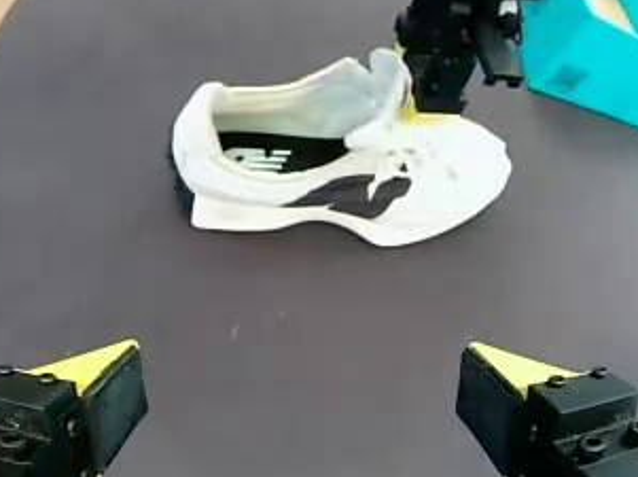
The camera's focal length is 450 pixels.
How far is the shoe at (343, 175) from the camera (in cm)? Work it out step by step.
Physical size ≈ 13.0 cm
Edges: (323, 71), (355, 232)
Size in pixels = √((355 − 323)² + (232 − 71)²) = 164 px
Depth = focal length × physical size ÷ size in pixels = 450 × 13.0 ÷ 164 = 35.7 cm
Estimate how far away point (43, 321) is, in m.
0.305
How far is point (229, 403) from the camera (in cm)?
30.6
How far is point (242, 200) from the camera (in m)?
0.316
